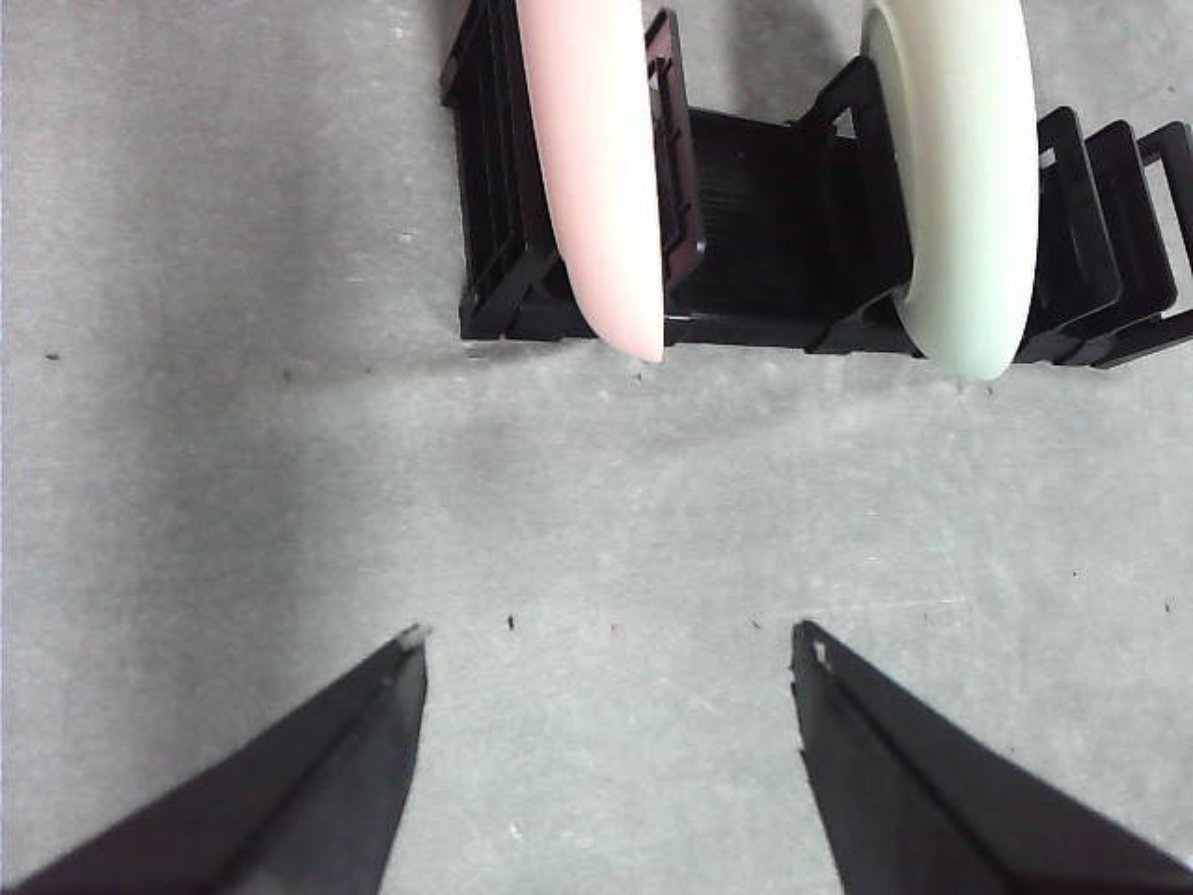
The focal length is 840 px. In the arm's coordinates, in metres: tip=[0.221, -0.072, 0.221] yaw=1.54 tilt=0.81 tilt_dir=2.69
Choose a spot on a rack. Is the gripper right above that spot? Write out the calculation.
Rack: at (765, 206)
Where the gripper would land: (386, 724)
Offset right in the picture ≈ 0.160 m
Offset up in the picture ≈ 0.248 m
Picture right, in the arm's axes = (cos(yaw), sin(yaw)) = (cos(1.54), sin(1.54)) = (0.031, 1.000)
Picture up, in the arm's axes = (-sin(yaw), cos(yaw)) = (-1.000, 0.031)
Move = offset right · picture right + offset up · picture up = 0.160 · (0.031, 1.000) + 0.248 · (-1.000, 0.031) = (-0.243, 0.168) m
Goal = tip + move = (0.221, -0.072) + (-0.243, 0.168) = (-0.022, 0.096) m
Length of the move = √((-0.243)² + 0.168²) = 0.295 m
Lined up (within 0.02 m)? 0.295 ≥ 0.02, so no
